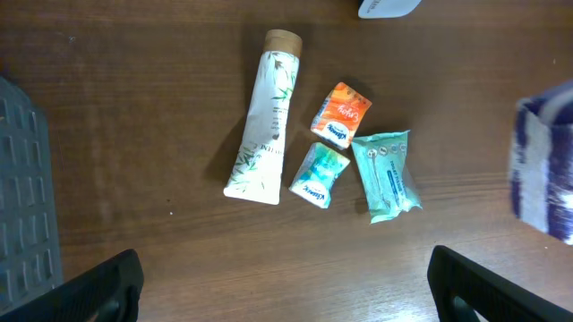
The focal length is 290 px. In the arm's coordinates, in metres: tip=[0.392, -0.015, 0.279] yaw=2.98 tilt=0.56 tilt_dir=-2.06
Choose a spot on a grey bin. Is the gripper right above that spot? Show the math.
Grey bin: at (30, 263)
Spot straight below the gripper: (242, 203)
Gap right in the picture ≈ -0.195 m
Gap up in the picture ≈ -0.049 m
Picture right, in the arm's axes = (cos(yaw), sin(yaw)) = (cos(2.98), sin(2.98)) = (-0.987, 0.161)
Picture up, in the arm's axes = (-sin(yaw), cos(yaw)) = (-0.161, -0.987)
Move = gap right × picture right + gap up × picture up = -0.195 × (-0.987, 0.161) + (-0.049) × (-0.161, -0.987) = (0.200, 0.017) m
Goal = tip + move = (0.392, -0.015) + (0.200, 0.017) = (0.592, 0.002) m
Distance to move = √(0.200² + 0.017²) = 0.201 m
Lined up (within 0.02 m)? 0.201 ≥ 0.02, so no
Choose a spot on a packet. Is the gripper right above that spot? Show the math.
Packet: at (380, 148)
Spot straight below the gripper: (242, 203)
Gap right in the picture ≈ 0.180 m
Gap up in the picture ≈ 0.073 m
Picture right, in the arm's axes = (cos(yaw), sin(yaw)) = (cos(2.98), sin(2.98)) = (-0.987, 0.161)
Picture up, in the arm's axes = (-sin(yaw), cos(yaw)) = (-0.161, -0.987)
Move = gap right × picture right + gap up × picture up = 0.180 × (-0.987, 0.161) + 0.073 × (-0.161, -0.987) = (-0.189, -0.043) m
Goal = tip + move = (0.392, -0.015) + (-0.189, -0.043) = (0.203, -0.058) m
Distance to move = √((-0.189)² + (-0.043)²) = 0.194 m
Lined up (within 0.02 m)? 0.194 ≥ 0.02, so no
